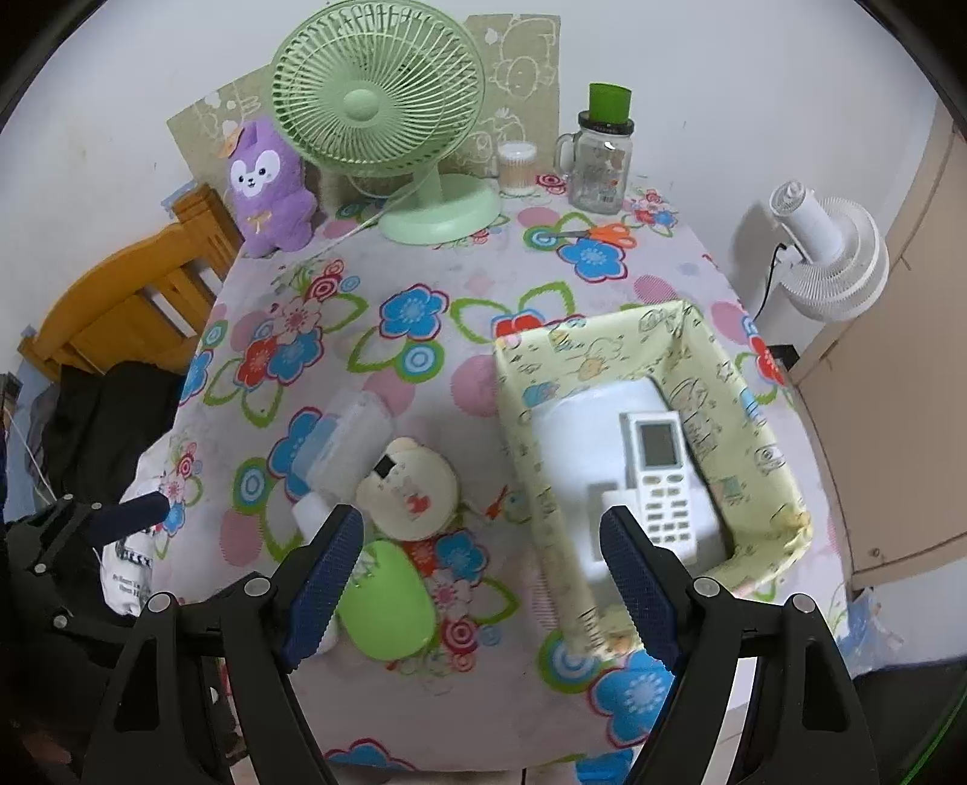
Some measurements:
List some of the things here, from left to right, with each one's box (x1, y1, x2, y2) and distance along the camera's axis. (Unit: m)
purple plush toy: [229, 117, 317, 257]; 0.404 m
clear plastic bottle: [292, 391, 394, 540]; 0.263 m
green oval case: [337, 540, 436, 661]; 0.241 m
cotton swab container: [497, 141, 537, 197]; 0.423 m
orange scissors: [555, 223, 637, 249]; 0.421 m
white remote control: [602, 411, 697, 564]; 0.242 m

